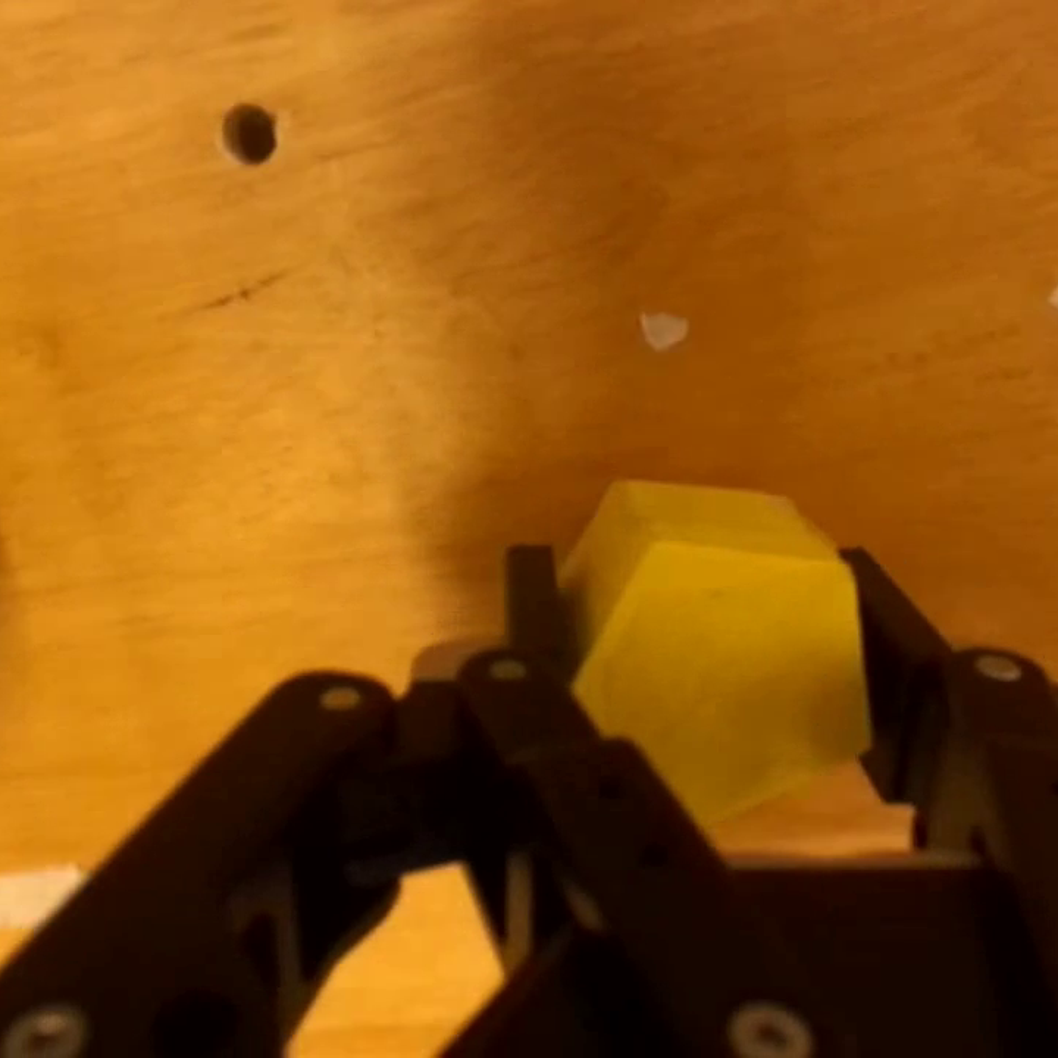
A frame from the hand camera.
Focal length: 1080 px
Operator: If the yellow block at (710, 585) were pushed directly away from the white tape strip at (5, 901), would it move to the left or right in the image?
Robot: right
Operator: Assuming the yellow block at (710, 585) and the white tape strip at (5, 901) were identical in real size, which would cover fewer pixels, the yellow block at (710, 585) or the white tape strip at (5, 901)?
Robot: the white tape strip
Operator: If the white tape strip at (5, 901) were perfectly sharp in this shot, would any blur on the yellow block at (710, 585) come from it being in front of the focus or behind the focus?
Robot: in front of the focus
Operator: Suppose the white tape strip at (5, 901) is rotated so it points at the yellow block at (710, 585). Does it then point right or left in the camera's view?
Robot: right
